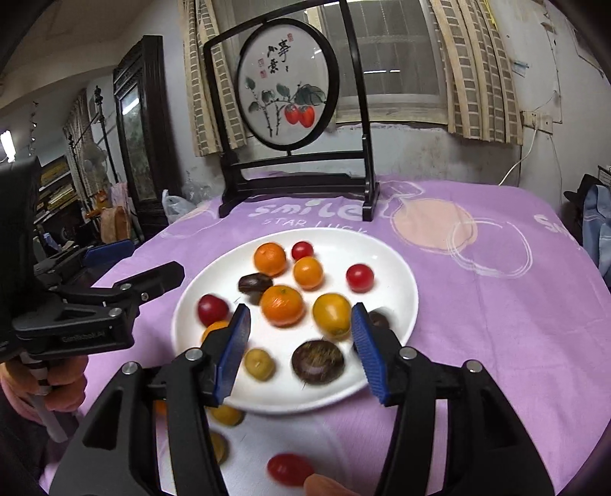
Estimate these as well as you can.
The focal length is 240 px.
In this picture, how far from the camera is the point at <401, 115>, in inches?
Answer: 33in
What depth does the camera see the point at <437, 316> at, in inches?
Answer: 8in
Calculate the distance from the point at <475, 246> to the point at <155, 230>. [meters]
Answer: 1.92m
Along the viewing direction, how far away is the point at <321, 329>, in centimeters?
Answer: 19cm
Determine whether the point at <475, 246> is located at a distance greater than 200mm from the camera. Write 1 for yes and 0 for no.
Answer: 1
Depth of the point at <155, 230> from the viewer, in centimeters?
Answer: 158cm
